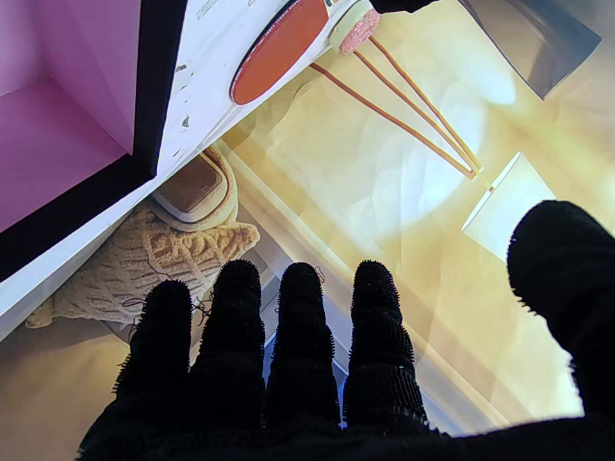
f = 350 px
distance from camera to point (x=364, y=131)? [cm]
63.2 centimetres

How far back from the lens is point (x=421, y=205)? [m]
0.629 metres

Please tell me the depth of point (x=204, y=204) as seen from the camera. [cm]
52.9 centimetres

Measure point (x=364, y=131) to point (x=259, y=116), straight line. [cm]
18.8 centimetres

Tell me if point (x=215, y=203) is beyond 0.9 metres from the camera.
No

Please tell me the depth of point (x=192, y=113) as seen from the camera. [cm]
35.9 centimetres

